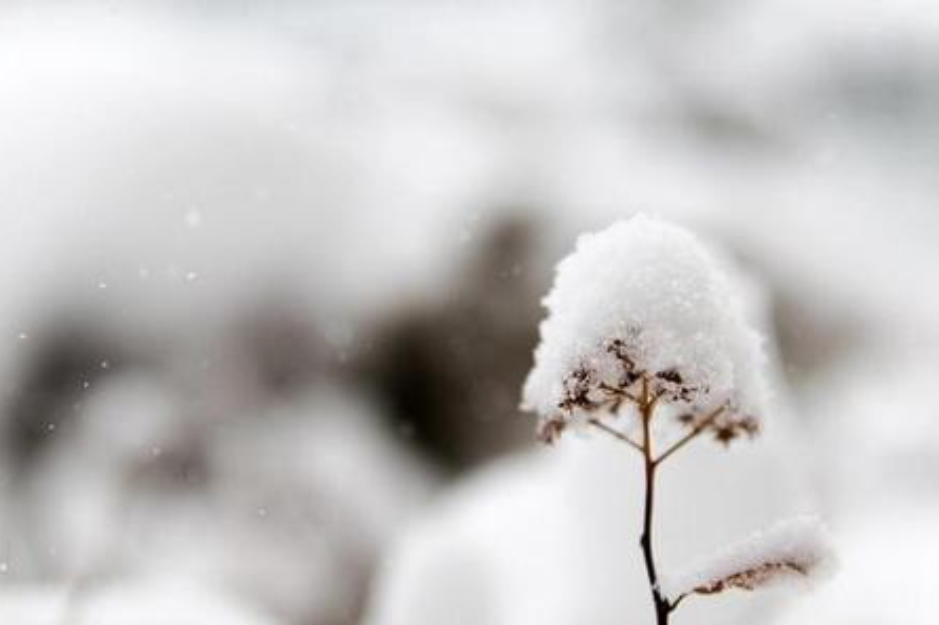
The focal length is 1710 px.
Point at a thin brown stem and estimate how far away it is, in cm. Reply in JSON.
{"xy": [691, 433], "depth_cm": 43.0}
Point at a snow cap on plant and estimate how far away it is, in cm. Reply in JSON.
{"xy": [646, 334], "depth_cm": 41.5}
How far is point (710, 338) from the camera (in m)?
0.415
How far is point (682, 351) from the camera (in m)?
0.411
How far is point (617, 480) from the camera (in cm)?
61.0
